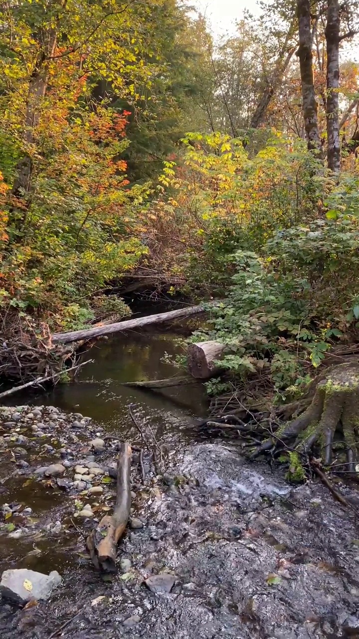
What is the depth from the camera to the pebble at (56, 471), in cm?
437.5
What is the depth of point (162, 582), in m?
2.84
